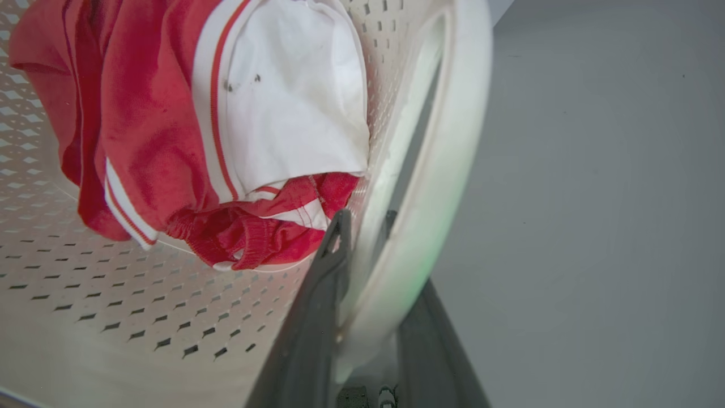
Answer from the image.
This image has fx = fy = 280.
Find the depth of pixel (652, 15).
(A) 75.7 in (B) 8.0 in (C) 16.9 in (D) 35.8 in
C
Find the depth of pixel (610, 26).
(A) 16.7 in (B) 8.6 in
A
